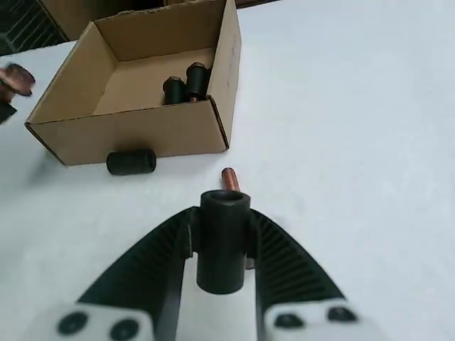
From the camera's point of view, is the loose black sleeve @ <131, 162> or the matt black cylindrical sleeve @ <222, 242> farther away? loose black sleeve
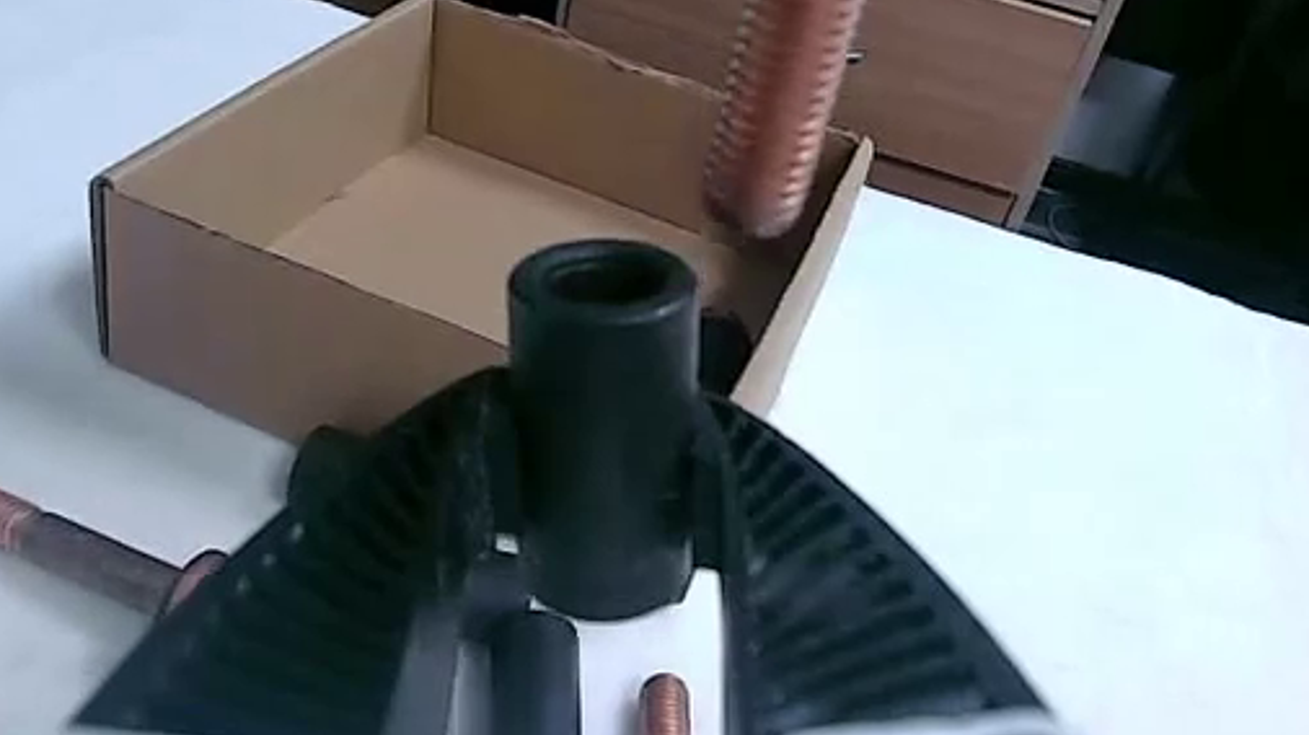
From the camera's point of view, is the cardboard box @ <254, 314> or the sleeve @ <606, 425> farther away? cardboard box
